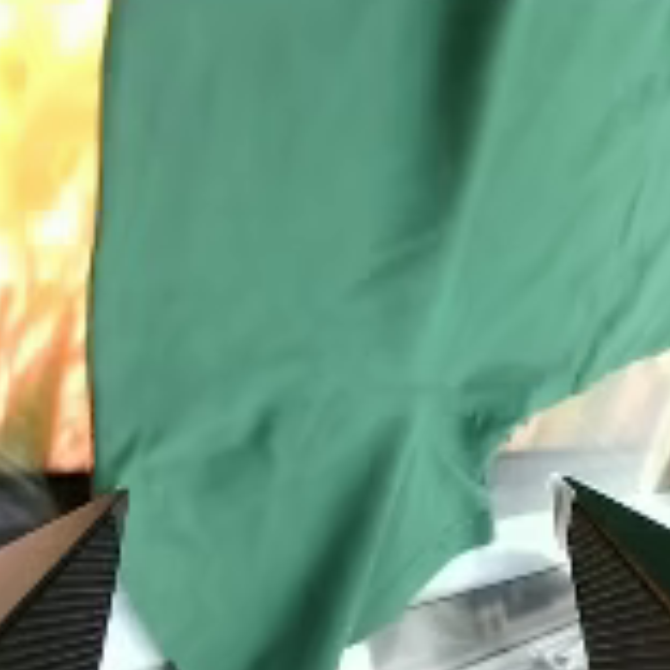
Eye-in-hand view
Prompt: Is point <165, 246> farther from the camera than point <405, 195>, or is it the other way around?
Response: point <405, 195>

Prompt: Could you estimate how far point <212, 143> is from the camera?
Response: approx. 0.284 m

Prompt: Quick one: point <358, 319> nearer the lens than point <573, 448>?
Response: yes

